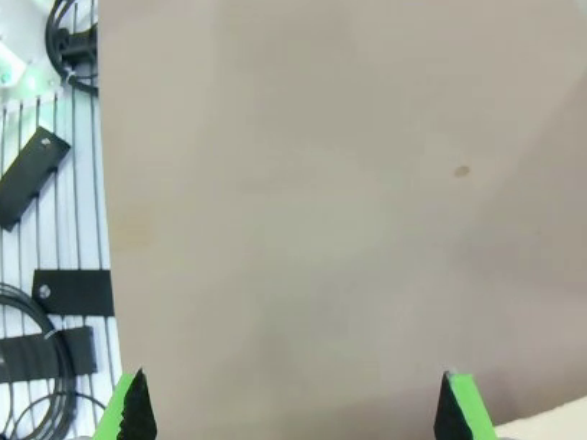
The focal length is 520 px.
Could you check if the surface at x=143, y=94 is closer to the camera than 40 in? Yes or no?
yes
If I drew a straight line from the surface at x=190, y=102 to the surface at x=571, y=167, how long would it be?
approximately 16.2 in
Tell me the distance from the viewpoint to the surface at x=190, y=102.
approximately 21.0 in
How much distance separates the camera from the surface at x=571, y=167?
approximately 19.7 in
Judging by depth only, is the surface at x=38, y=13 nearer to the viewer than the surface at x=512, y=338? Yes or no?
no
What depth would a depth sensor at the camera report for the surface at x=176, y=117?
approximately 20.9 in
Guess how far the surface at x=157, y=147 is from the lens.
approximately 20.5 in
